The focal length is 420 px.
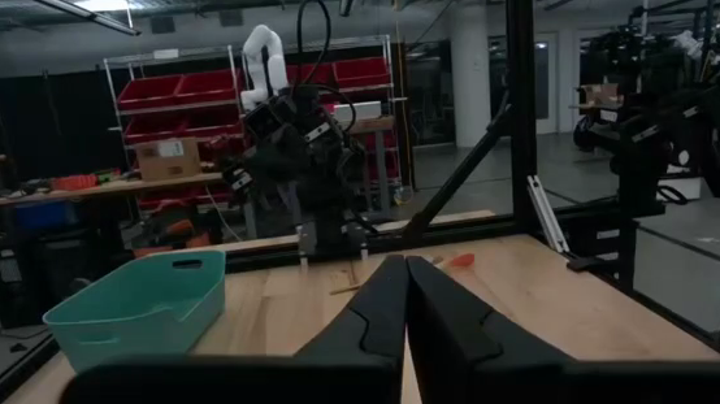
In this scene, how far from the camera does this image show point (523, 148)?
0.727m

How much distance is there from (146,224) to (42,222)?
628 mm

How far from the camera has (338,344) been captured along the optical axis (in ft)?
0.202

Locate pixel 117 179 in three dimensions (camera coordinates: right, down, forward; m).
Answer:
(-1.786, -0.162, 3.145)

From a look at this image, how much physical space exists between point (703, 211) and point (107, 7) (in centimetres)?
576.1

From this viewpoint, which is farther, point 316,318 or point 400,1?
point 400,1

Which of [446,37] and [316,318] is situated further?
[446,37]

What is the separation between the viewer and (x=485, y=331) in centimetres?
6.6

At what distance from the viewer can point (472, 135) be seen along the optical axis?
4821mm

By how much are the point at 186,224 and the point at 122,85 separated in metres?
2.049

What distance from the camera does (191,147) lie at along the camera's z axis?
2.869 m

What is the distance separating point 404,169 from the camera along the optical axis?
4119mm

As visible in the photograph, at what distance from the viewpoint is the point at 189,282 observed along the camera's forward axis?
633mm

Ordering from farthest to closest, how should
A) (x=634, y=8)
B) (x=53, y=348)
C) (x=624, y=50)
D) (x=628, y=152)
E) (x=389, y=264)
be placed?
(x=634, y=8) > (x=624, y=50) > (x=628, y=152) > (x=53, y=348) > (x=389, y=264)

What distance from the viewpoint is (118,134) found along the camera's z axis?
3.970 m

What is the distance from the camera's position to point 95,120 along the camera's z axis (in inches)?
154.82

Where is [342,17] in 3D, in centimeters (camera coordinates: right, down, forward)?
(-18.8, -200.8, 460.2)

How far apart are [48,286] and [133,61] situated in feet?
7.514

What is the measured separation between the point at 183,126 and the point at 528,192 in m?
3.491

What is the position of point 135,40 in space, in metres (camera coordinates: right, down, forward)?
(-2.379, -1.711, 4.534)

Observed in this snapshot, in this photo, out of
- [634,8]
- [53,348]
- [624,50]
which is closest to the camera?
[53,348]

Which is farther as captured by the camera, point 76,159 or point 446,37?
point 446,37

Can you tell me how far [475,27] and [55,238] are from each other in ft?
14.310
